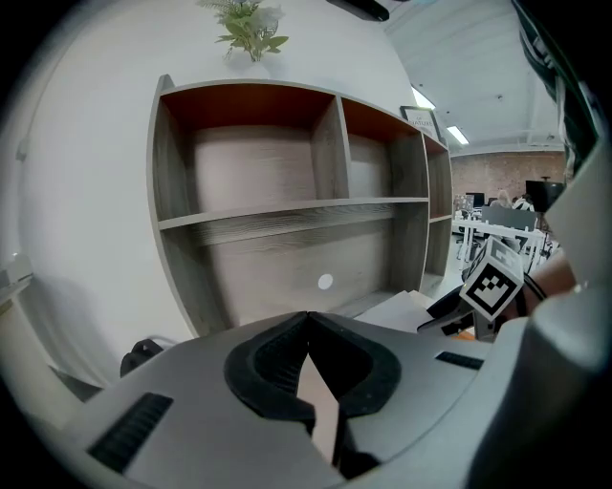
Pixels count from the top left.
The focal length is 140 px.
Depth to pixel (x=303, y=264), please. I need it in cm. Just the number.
39.1

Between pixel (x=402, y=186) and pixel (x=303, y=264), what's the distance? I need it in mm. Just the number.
430

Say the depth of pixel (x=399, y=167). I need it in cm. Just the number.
42.5

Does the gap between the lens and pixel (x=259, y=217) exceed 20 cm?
yep

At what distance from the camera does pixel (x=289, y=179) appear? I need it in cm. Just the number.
33.8

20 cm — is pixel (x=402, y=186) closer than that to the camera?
nope

